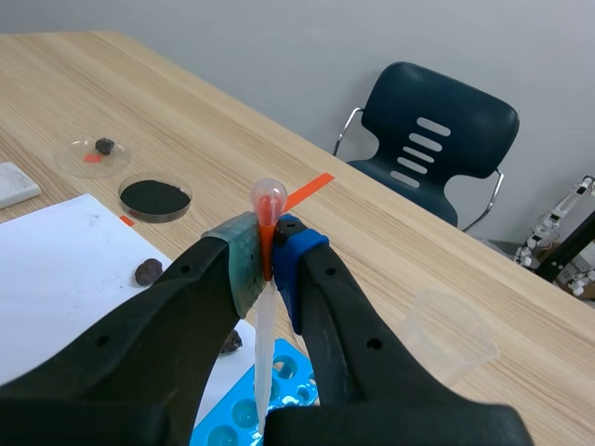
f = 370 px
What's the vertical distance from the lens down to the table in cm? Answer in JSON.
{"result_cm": 33.0}
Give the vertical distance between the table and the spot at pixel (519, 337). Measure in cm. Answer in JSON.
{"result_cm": 0.0}
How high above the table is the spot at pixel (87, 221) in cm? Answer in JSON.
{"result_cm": 0.0}
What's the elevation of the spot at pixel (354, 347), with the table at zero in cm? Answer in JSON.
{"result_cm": 27.5}
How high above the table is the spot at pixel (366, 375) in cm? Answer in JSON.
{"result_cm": 27.6}
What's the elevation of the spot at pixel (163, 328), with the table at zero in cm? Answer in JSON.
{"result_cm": 26.2}
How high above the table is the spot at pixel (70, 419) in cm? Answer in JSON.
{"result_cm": 27.8}
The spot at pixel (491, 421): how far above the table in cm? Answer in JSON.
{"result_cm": 29.1}
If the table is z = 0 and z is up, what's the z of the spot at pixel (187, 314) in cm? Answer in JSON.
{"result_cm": 25.8}
